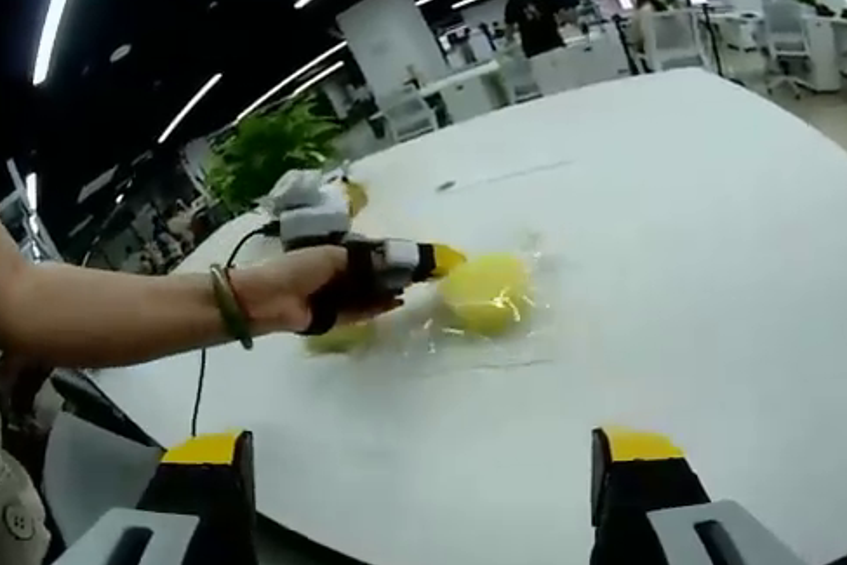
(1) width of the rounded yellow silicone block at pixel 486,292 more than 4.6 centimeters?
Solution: yes
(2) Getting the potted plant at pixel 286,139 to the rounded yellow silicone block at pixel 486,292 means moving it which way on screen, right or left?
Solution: right
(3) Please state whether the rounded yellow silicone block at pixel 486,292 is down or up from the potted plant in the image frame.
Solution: down
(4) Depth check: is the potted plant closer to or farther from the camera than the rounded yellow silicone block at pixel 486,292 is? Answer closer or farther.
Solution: farther
